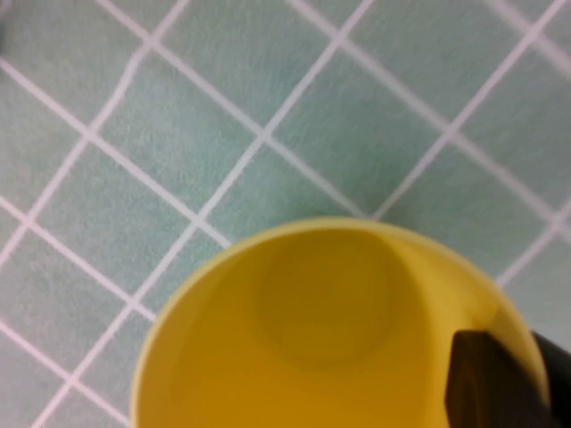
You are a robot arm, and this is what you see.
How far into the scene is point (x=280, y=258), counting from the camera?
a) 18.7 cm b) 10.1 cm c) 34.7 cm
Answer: a
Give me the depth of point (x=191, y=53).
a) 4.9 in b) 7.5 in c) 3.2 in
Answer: b
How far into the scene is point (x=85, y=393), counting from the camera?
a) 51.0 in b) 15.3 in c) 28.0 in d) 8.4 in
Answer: d
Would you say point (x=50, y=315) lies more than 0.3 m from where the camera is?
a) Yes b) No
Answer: b
